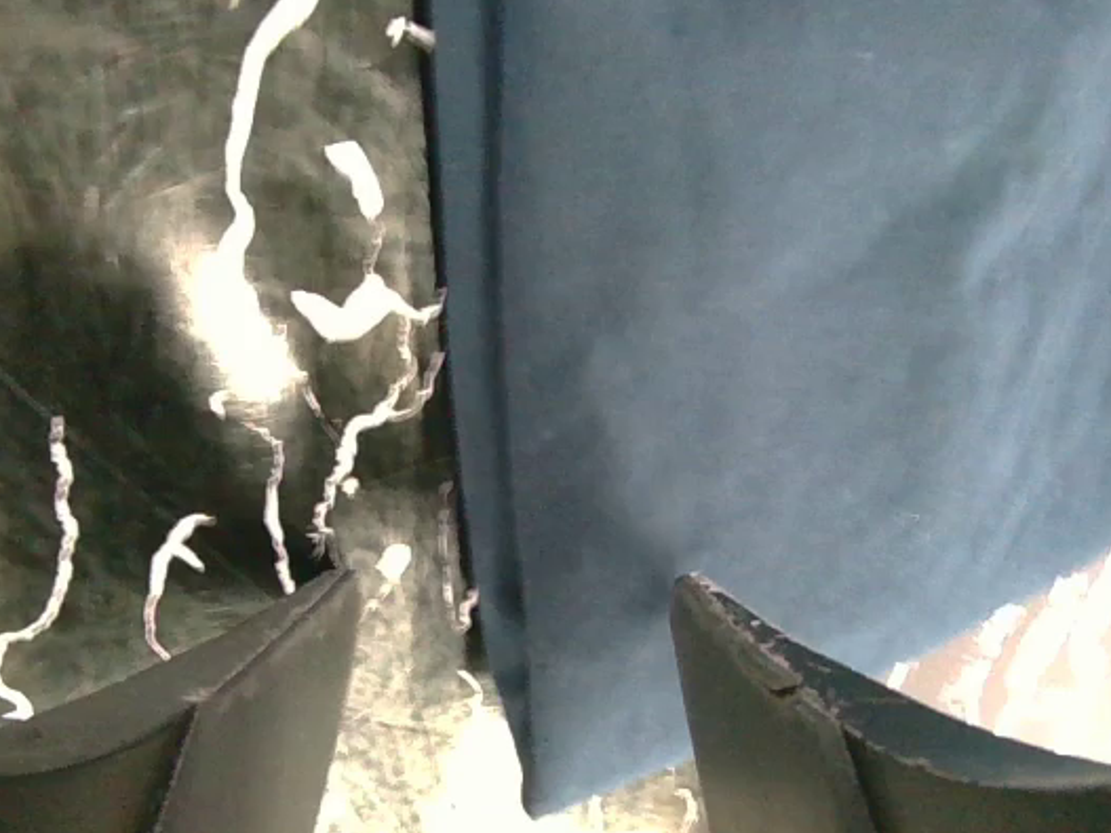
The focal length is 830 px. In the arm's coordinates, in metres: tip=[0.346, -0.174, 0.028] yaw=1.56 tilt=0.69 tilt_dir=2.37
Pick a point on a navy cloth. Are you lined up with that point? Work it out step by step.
Navy cloth: pixel (816, 273)
Spot straight below the gripper: (476, 572)
Error right in the picture ≈ 0.078 m
Error up in the picture ≈ 0.053 m
Picture right, in the arm's axes = (cos(yaw), sin(yaw)) = (cos(1.56), sin(1.56)) = (0.011, 1.000)
Picture up, in the arm's axes = (-sin(yaw), cos(yaw)) = (-1.000, 0.011)
Move = error right × picture right + error up × picture up = 0.078 × (0.011, 1.000) + 0.053 × (-1.000, 0.011) = (-0.052, 0.079) m
New position = tip + move = (0.346, -0.174) + (-0.052, 0.079) = (0.294, -0.095) m
Distance to move = √((-0.052)² + 0.079²) = 0.095 m
Lined up (within 0.02 m)? 0.095 ≥ 0.02, so no
